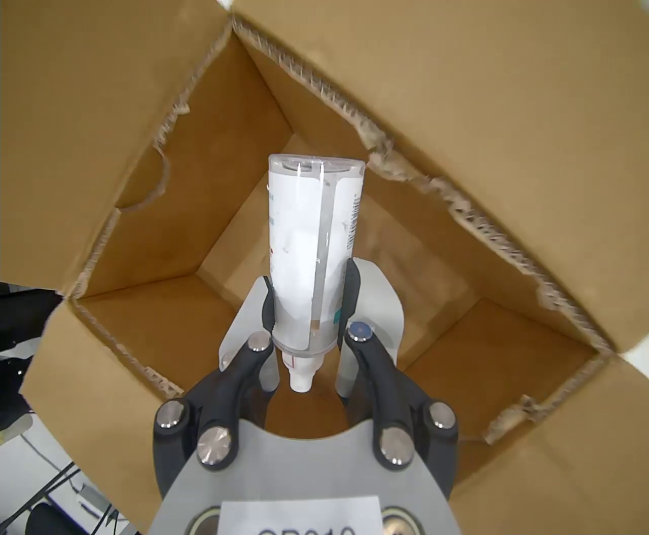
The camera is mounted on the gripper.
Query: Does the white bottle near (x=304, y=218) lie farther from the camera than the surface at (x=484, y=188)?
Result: no
